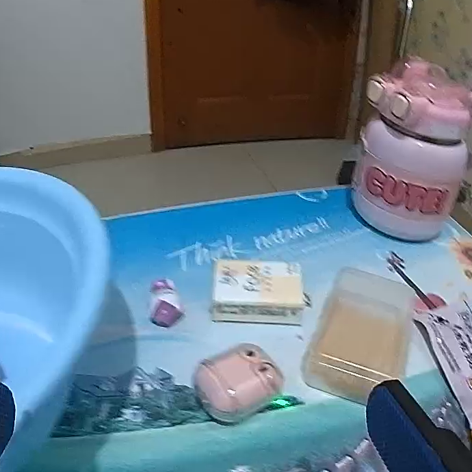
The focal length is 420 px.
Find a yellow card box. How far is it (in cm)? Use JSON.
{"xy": [258, 291], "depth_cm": 28.5}
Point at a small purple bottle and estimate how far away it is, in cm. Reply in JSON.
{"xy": [165, 302], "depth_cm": 28.2}
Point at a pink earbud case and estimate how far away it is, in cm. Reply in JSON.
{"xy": [237, 381], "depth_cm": 22.1}
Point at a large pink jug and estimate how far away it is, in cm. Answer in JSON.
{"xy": [417, 157], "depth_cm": 31.0}
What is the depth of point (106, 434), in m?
0.225
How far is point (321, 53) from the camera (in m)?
1.560
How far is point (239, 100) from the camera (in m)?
1.639
